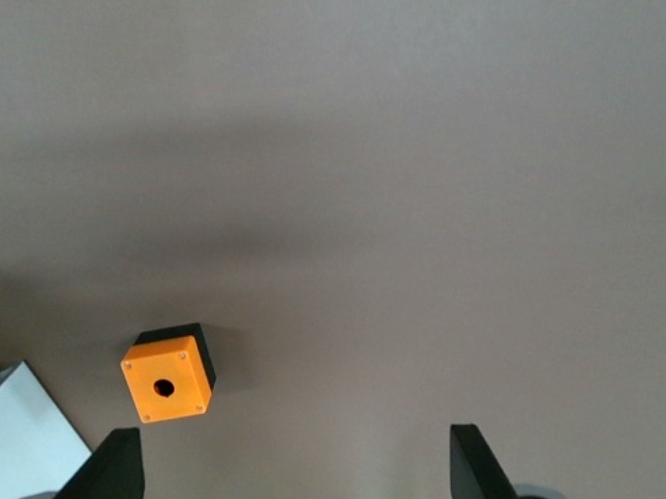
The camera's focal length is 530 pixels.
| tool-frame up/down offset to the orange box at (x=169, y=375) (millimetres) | 120 down |
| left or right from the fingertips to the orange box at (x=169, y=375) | left |
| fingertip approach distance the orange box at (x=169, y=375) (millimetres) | 364 |
